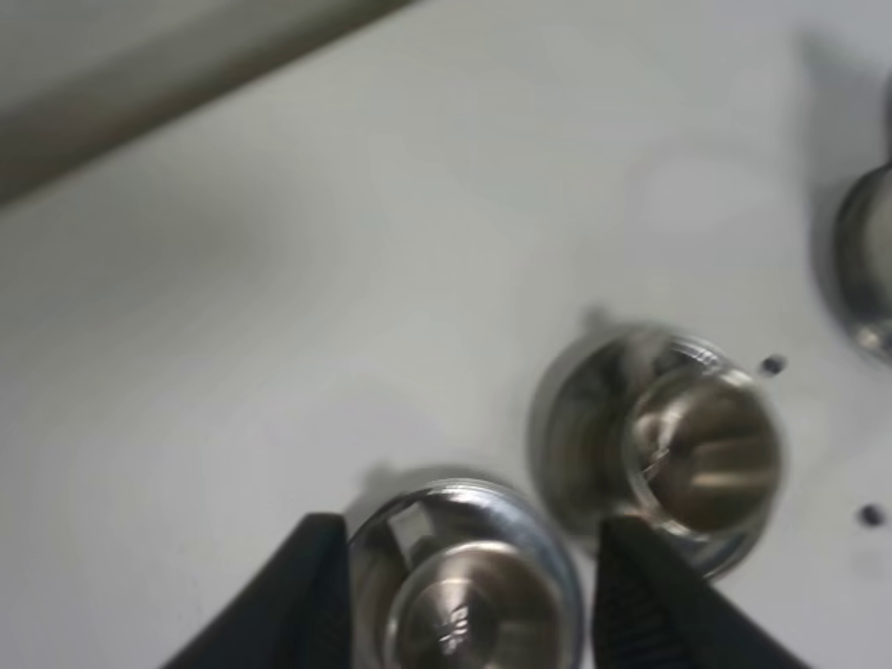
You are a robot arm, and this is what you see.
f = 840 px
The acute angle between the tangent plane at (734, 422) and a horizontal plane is 60°.
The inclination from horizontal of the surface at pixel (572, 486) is 21°.
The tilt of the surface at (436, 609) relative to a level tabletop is 22°.
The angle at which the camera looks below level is 70°.
